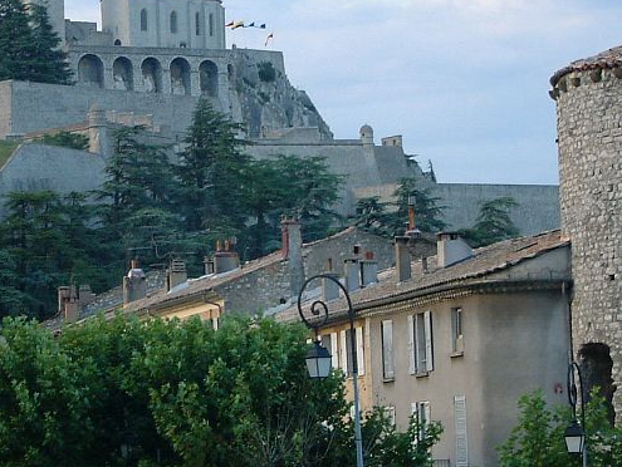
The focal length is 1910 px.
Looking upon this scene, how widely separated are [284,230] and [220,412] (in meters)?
22.9

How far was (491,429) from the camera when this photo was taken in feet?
139

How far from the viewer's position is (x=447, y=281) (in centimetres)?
4273

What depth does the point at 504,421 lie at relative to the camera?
4249 centimetres

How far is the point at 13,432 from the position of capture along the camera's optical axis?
39.1 metres

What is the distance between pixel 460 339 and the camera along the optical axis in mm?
43403

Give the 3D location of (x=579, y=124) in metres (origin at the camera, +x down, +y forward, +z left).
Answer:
(-2.35, 41.47, -5.82)

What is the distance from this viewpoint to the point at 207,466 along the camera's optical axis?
1517 inches

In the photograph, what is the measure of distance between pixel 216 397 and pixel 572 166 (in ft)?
31.8

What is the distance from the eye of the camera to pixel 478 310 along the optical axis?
42.8 metres

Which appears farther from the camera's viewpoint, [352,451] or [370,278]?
[370,278]

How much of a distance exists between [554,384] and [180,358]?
8938 millimetres

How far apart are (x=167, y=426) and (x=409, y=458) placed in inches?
204

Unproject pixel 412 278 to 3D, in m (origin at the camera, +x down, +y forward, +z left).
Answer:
(1.17, 50.10, -2.67)

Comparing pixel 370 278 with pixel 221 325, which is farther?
pixel 370 278

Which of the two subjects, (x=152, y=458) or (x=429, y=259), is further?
(x=429, y=259)

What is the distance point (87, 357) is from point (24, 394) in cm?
171

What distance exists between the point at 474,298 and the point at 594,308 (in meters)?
2.88

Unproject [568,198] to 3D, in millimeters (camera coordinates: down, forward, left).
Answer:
(-761, 42184, -5673)

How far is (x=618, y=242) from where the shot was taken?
40.8 m

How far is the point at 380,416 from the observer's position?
131 feet
